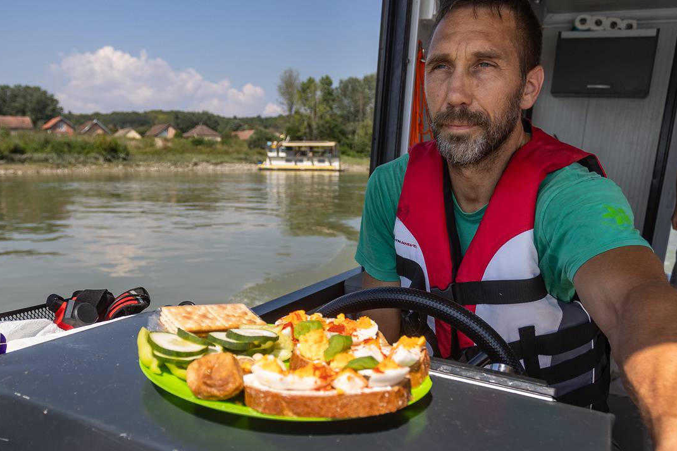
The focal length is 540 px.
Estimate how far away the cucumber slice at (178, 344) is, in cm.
67.5
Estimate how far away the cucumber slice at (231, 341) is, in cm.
70.8
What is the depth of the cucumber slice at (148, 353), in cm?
70.5
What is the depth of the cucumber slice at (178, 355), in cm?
65.8
